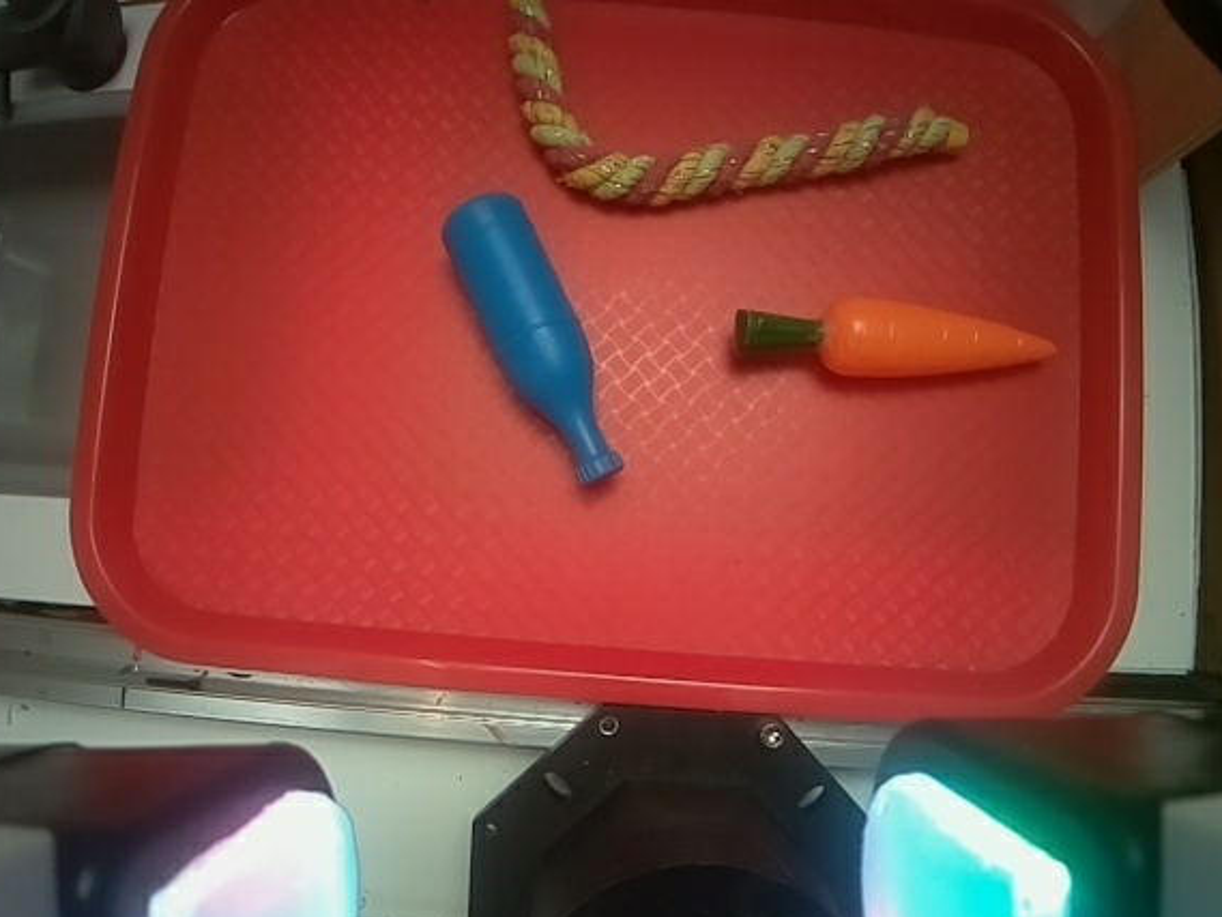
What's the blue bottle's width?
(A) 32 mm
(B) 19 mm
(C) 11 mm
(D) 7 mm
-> A
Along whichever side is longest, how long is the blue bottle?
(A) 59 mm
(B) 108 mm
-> B
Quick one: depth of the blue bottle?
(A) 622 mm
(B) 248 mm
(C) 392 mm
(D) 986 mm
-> B
